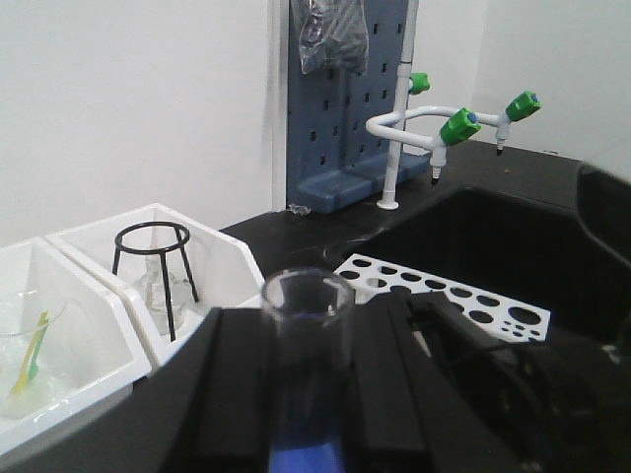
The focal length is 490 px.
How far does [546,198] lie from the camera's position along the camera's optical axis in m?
1.057

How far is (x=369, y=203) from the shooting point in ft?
3.317

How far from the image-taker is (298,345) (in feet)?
0.321

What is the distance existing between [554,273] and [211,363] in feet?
3.282

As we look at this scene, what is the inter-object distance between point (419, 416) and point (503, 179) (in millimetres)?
1180

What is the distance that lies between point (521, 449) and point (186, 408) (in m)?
0.173

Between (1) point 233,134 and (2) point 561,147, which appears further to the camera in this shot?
(2) point 561,147

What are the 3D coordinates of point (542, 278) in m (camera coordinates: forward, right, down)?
(0.970, 0.472, 0.120)

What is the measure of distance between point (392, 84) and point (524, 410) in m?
0.994

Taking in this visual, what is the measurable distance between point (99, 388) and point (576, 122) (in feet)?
4.250

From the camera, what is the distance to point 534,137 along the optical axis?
4.464ft

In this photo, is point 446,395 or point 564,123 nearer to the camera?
point 446,395

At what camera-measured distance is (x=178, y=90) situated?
73.5 cm

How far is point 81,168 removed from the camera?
2.157 ft

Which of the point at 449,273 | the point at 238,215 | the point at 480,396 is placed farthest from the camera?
the point at 449,273

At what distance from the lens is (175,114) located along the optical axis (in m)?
0.741

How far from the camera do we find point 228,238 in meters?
0.591

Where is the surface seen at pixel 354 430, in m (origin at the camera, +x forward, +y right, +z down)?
(0.086, 0.009, 0.038)

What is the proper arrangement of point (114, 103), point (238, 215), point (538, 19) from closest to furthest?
1. point (114, 103)
2. point (238, 215)
3. point (538, 19)

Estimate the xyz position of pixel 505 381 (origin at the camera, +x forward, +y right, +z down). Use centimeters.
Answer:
(21.3, 8.7, 7.1)

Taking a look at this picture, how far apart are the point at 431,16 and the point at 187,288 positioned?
0.920m

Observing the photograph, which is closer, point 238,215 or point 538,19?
point 238,215

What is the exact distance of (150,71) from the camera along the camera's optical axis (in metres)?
0.691
